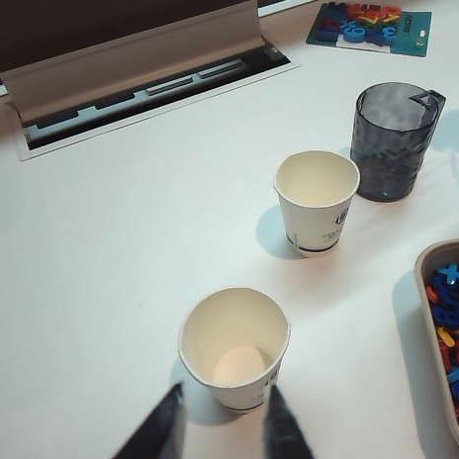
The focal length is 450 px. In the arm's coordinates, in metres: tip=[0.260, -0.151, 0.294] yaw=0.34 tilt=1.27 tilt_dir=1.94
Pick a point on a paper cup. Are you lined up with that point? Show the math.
Paper cup: pixel (233, 347)
Where the gripper would land, going straight down: below the picture
Gap right in the picture ≈ -0.043 m
Gap up in the picture ≈ 0.145 m
Picture right, in the arm's axes = (cos(yaw), sin(yaw)) = (cos(0.34), sin(0.34)) = (0.943, 0.333)
Picture up, in the arm's axes = (-sin(yaw), cos(yaw)) = (-0.333, 0.943)
Move = gap right × picture right + gap up × picture up = -0.043 × (0.943, 0.333) + 0.145 × (-0.333, 0.943) = (-0.089, 0.122) m
Target = tip + move = (0.260, -0.151) + (-0.089, 0.122) = (0.171, -0.029) m
Distance to move = √((-0.089)² + 0.122²) = 0.151 m
Lined up (within 0.02 m)? 0.151 ≥ 0.02, so no
